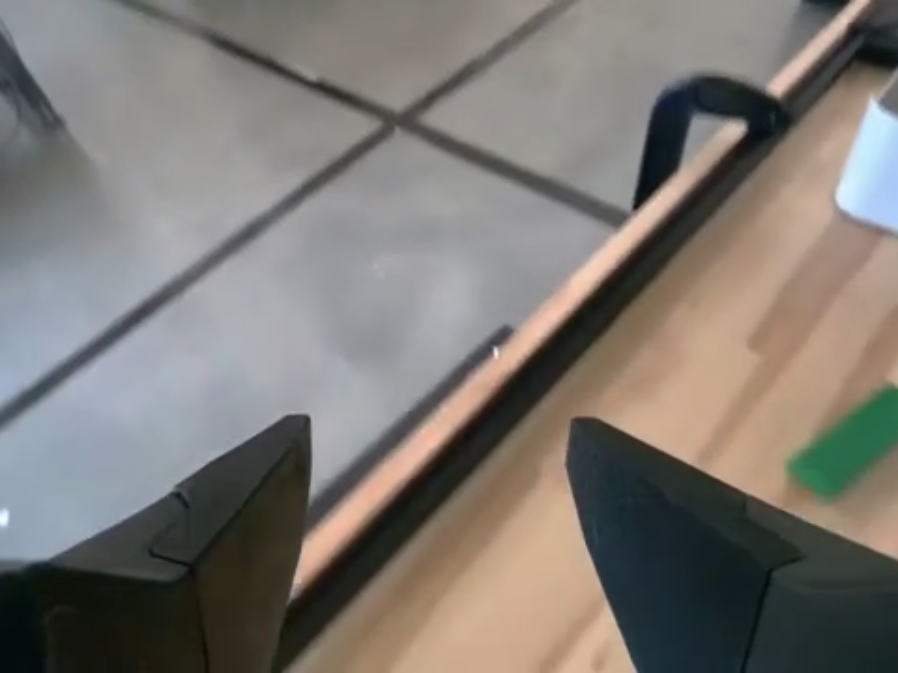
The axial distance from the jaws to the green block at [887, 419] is 0.189 m.
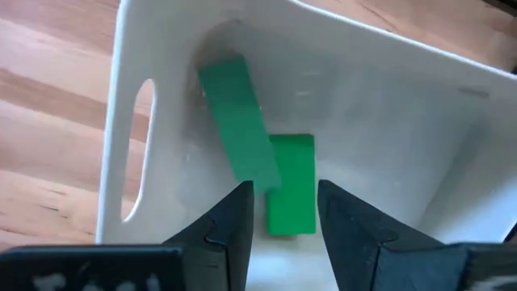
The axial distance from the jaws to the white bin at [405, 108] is 0.067 m.
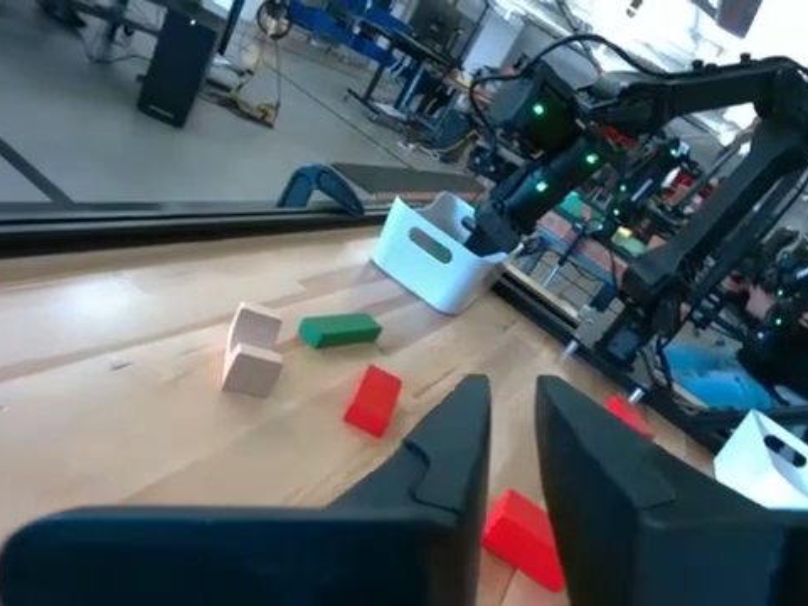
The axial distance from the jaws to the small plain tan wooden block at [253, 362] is 0.213 m.
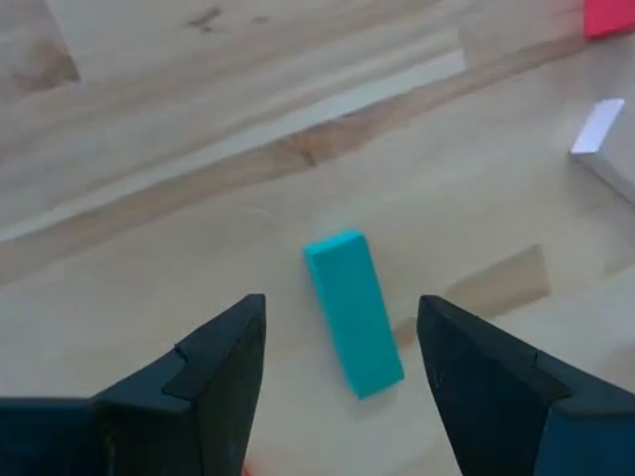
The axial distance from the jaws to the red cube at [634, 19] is 0.108 m.
